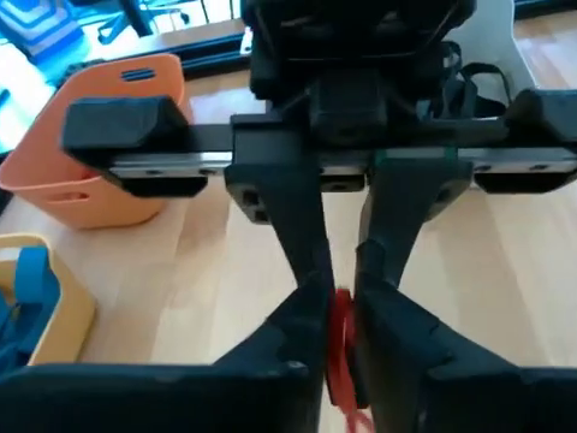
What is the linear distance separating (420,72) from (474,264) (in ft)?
0.70

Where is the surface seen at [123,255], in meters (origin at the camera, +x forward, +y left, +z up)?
(0.383, 0.159, -0.038)

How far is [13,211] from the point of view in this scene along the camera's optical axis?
1.542 feet

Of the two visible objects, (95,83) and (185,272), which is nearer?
(185,272)

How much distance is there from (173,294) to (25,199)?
16.8 centimetres

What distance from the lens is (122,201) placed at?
1.216 ft

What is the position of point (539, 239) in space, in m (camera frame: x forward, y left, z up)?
(0.290, -0.194, -0.018)

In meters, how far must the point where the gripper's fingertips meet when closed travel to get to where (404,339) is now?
0.04

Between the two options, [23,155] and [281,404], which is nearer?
[281,404]

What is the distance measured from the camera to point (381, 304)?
80 mm

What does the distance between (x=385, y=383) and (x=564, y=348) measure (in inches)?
9.28

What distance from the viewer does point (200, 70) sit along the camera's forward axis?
56.0 centimetres

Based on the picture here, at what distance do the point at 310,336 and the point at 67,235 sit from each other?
42.5 centimetres

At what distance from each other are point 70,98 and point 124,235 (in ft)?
0.63

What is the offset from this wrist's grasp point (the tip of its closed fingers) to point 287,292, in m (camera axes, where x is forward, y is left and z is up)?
(0.207, 0.016, -0.042)

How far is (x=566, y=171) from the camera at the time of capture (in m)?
0.13

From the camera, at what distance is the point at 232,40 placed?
1.873 feet

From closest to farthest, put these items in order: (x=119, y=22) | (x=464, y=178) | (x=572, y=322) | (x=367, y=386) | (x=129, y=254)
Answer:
1. (x=367, y=386)
2. (x=464, y=178)
3. (x=572, y=322)
4. (x=129, y=254)
5. (x=119, y=22)

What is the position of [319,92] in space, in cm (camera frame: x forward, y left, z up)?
(12.2, -1.0, 3.9)

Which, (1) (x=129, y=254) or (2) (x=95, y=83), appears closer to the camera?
(1) (x=129, y=254)

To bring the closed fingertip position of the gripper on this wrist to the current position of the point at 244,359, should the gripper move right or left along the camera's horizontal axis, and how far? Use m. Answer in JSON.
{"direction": "left", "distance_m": 0.022}

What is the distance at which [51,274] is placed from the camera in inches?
11.30

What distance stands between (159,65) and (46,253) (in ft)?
0.90

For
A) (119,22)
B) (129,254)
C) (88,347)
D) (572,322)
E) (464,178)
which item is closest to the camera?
(464,178)

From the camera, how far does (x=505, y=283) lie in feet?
0.91

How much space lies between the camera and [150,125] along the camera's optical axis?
122 mm

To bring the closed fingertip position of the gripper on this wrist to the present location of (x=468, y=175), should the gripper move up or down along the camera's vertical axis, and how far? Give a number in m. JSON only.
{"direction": "up", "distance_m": 0.033}
